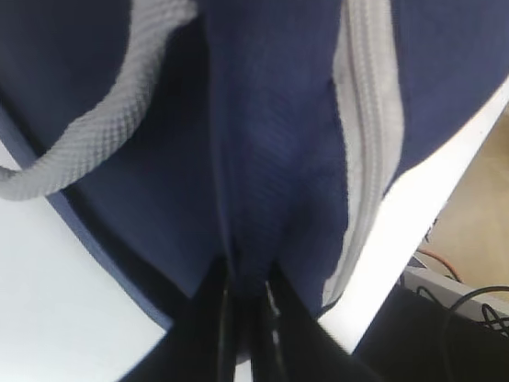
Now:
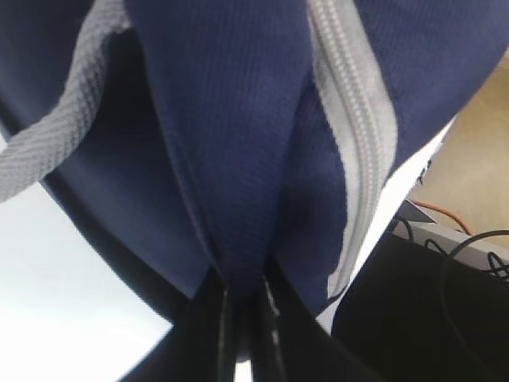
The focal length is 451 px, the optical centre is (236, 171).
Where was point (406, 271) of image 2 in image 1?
[400, 320]
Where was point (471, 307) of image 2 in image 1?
[467, 362]
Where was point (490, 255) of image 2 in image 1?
[484, 306]
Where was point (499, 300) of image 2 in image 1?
[495, 355]
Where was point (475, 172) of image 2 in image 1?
[463, 217]
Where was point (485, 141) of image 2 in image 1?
[473, 186]
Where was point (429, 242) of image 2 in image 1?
[421, 289]
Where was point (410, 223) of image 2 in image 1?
hidden
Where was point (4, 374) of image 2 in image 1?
out of view
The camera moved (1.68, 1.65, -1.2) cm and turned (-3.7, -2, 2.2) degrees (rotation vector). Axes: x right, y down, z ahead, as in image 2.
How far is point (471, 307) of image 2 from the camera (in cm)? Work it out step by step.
Same point in image 1: (467, 362)
Lens distortion: small
Corrected for the turn = (467, 362) rotated by (3.7, 2, -2.2) degrees = (488, 323)
Disparity in x = 488 − 471 = 17 px
Pixels from centre = 488 − 236 = 252 px
Depth = (focal length × move right − pixels from centre × move ahead) / disparity = (451 × 1.68 − 252 × (-1.2)) / 17 = (757.68 − (-302.4)) / 17 = 1060.08 / 17 = 62.4 cm
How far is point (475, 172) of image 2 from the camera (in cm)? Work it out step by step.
Same point in image 1: (463, 217)
Lens distortion: small
Corrected for the turn = (463, 217) rotated by (3.7, 2, -2.2) degrees = (483, 179)
Disparity in x = 483 − 475 = 8 px, too small to triangulate
Depth by eye ≈ 116.0 cm
